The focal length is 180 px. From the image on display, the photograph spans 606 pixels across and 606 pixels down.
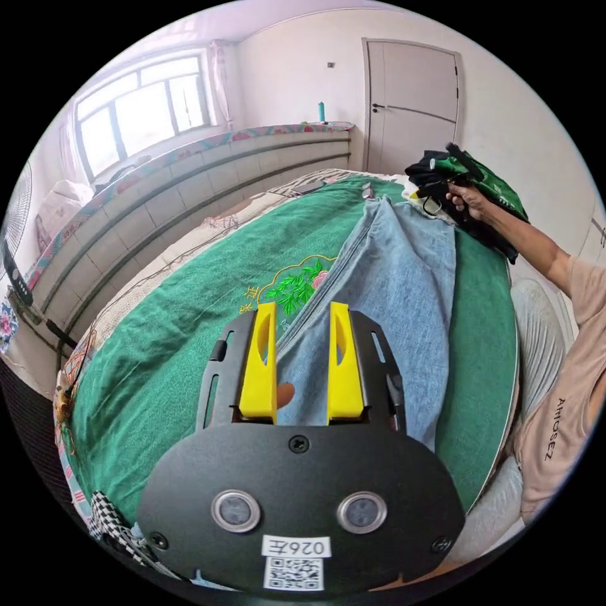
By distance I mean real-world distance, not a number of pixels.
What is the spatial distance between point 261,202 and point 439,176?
27.02 inches

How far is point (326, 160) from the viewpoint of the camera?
1.696 meters

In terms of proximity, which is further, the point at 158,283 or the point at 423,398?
the point at 158,283

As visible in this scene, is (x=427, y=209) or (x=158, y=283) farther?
(x=427, y=209)

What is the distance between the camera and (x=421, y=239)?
42.7 centimetres

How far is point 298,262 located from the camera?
0.398 metres

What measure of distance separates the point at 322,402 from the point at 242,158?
1616 millimetres

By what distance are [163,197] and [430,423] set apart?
1527 mm

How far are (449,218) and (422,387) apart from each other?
2.177ft

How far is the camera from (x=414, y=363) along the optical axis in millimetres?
232

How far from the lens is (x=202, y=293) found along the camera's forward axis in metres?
0.354

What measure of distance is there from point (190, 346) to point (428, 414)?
0.414 metres

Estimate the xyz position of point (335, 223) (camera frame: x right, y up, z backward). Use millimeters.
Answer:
(88, 251, -487)

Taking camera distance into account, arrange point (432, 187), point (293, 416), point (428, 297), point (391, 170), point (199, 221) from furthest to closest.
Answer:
point (391, 170)
point (199, 221)
point (432, 187)
point (428, 297)
point (293, 416)

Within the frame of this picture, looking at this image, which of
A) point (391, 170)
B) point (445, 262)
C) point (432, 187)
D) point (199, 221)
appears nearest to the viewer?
point (445, 262)

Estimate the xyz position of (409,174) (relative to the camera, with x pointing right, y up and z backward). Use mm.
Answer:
(417, 539, -521)

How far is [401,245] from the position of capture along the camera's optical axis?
1.238 feet

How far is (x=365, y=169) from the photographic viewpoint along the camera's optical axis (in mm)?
1960

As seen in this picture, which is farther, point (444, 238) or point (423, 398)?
point (444, 238)

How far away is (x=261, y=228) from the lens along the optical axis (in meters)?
0.474

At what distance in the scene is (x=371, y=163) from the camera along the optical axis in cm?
182.9

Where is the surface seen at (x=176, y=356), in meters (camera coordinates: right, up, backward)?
(-0.256, -0.095, -0.289)

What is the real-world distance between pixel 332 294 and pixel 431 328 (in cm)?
18.5
